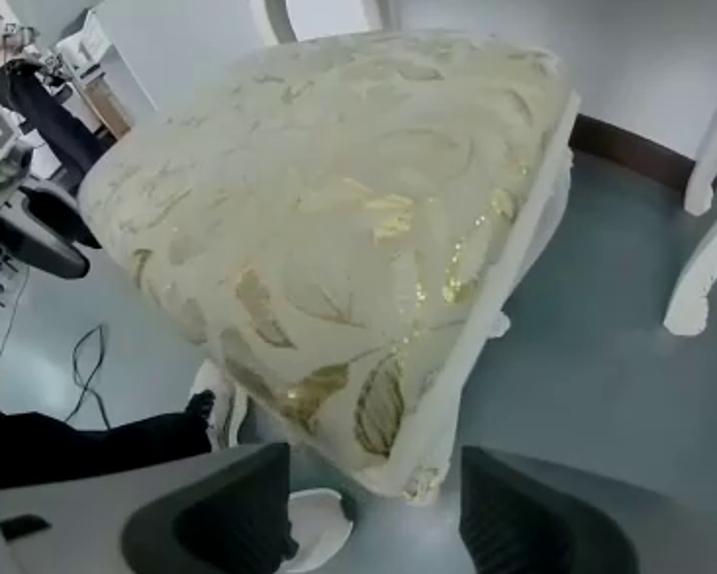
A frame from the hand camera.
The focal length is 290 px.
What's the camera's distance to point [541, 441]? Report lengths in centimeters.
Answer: Point [541, 441] sits 38.7 centimeters from the camera.
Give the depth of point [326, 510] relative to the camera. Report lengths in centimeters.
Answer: Point [326, 510] is at a depth of 35.4 centimeters.
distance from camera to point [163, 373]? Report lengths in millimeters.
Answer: The range from the camera to point [163, 373] is 621 millimeters.
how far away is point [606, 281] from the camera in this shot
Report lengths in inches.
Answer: The camera sees point [606, 281] at a depth of 18.9 inches.
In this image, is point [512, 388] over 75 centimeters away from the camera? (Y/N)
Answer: N
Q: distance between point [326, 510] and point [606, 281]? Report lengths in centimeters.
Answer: The distance of point [326, 510] from point [606, 281] is about 65.0 centimeters.
